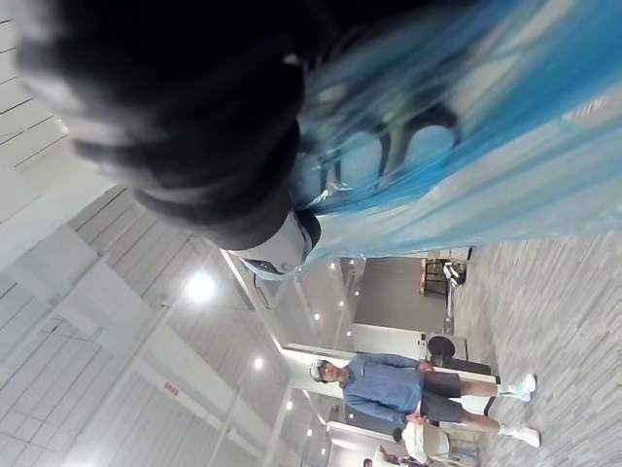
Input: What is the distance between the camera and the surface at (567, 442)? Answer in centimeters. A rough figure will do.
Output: It's 152 cm away.
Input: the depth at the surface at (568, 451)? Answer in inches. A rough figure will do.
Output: I'd say 59 in.
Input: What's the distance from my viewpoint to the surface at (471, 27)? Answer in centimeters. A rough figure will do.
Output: Around 6 cm.
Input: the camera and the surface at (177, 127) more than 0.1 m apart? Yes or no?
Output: no
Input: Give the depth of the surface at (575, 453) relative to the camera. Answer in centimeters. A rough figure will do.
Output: The camera is 143 cm from the surface at (575, 453).
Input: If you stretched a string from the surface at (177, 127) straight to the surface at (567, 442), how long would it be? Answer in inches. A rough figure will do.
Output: Around 91 in.
